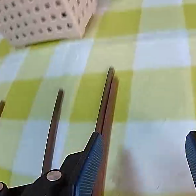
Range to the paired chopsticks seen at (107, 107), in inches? 7.3 in
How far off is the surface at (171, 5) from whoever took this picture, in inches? 9.6 in
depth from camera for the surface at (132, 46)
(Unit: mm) 220 mm
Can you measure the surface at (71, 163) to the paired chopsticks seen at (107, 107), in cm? 9.7 cm
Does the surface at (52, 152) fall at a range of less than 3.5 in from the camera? nope
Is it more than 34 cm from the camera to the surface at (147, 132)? nope
